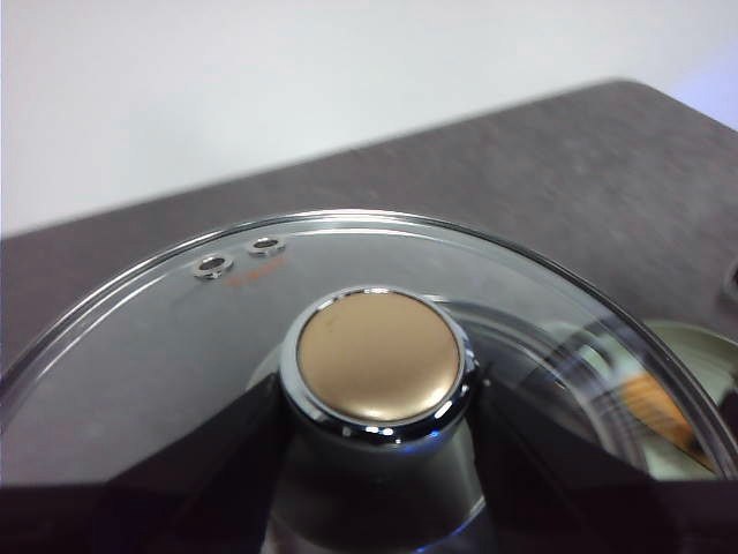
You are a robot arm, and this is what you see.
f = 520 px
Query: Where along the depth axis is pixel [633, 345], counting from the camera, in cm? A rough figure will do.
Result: Its depth is about 18 cm.
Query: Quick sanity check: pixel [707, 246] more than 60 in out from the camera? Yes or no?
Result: No
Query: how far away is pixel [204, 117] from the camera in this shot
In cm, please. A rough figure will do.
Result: Looks like 69 cm.
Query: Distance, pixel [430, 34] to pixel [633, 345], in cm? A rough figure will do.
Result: They're about 69 cm apart.
